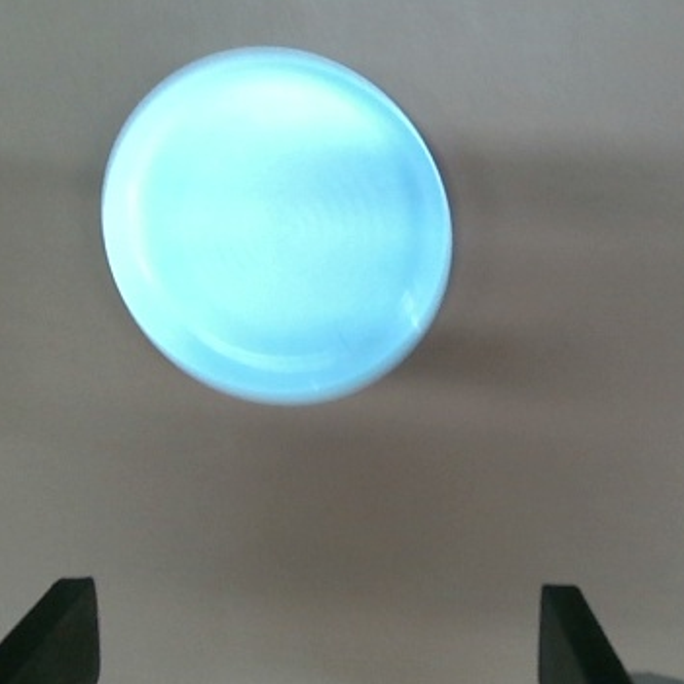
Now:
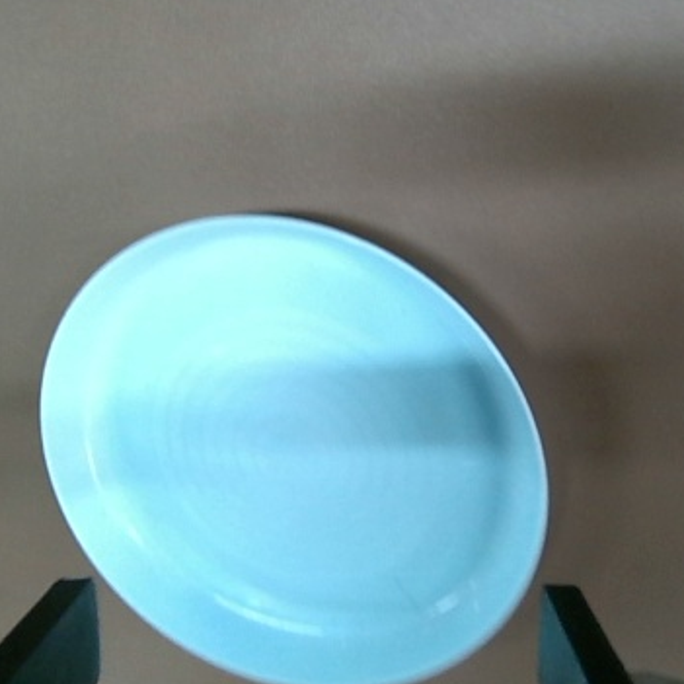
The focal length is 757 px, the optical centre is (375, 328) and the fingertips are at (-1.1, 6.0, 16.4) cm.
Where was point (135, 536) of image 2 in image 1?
[155, 285]
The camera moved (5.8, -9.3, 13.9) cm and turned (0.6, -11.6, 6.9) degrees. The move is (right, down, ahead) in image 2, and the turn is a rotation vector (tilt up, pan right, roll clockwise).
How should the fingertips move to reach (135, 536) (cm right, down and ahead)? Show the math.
Match in image 1: (155, 285)
Lens distortion: small
Corrected for the turn = (155, 285) rotated by (-0.6, 11.6, -6.9) degrees = (311, 311)
Disparity in y = 311 - 536 = -225 px
Pixels from centre = 311 - 328 = -17 px
Depth = (focal length · move down - pixels from centre · move ahead) / disparity = (757 · (-9.3) - (-17) · 13.9) / (-225) = (-7040.1 - (-236.3)) / (-225) = -6803.8 / (-225) = 30.2 cm
Right of the camera = (x - centre x) · depth / focal length = (135 - 375) · 30.2 / 757 = -9.6 cm
Down from the camera = (y - centre y) · depth / focal length = (536 - 328) · 30.2 / 757 = 8.3 cm
Offset = (right, down, depth) - fingertips = (-9.6, 8.3, 30.2) - (-1.1, 6.0, 16.4) = (-8.5, 2.3, 13.8) cm
Is that point where the fingertips would close? no
